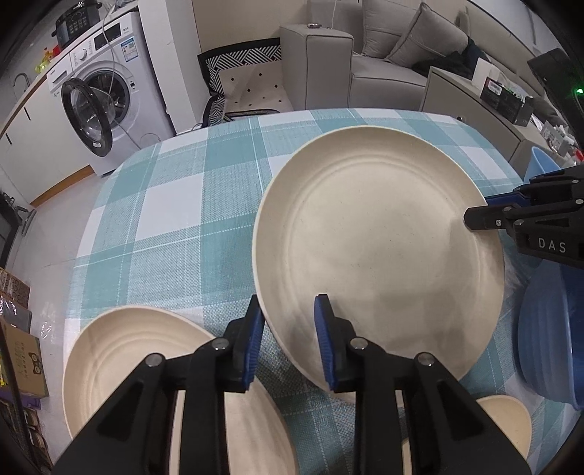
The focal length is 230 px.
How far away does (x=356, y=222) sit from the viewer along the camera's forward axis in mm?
152

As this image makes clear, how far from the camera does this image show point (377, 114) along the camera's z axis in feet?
0.96

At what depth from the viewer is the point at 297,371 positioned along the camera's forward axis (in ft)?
0.42

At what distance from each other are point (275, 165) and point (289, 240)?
0.12 m

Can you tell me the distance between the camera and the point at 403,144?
6.14 inches

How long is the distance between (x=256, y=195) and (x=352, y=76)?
2.712 feet

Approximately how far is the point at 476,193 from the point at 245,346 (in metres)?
0.20

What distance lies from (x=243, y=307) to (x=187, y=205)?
122 mm

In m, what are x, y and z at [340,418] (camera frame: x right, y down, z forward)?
(0.032, 0.112, 0.108)

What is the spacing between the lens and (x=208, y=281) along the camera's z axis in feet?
0.54

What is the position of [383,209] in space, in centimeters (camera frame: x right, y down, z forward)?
(6.9, -2.5, 15.5)

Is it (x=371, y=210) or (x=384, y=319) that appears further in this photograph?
(x=371, y=210)

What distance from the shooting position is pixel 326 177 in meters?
0.16

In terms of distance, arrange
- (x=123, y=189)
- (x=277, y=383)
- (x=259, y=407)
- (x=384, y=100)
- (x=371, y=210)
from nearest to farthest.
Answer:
(x=259, y=407), (x=277, y=383), (x=371, y=210), (x=123, y=189), (x=384, y=100)

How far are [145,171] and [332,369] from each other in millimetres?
309

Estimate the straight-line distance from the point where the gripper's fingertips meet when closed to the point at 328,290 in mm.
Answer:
26

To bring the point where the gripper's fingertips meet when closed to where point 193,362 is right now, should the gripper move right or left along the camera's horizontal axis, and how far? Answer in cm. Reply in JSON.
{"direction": "left", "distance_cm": 3.3}

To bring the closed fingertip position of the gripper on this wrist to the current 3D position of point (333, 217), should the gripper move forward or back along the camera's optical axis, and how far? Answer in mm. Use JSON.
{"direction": "forward", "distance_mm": 22}

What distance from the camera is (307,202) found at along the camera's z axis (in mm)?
154

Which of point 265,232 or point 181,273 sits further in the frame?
point 181,273

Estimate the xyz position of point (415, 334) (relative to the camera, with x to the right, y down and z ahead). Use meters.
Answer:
(0.083, 0.061, 0.124)

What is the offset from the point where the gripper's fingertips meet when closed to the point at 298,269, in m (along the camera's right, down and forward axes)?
(0.005, -0.018, 0.011)

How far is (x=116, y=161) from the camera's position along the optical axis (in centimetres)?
95.1

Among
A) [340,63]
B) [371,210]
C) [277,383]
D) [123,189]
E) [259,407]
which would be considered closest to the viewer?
[259,407]

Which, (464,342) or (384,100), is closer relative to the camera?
(464,342)

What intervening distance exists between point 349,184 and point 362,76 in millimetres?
842

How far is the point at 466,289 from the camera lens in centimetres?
12.9
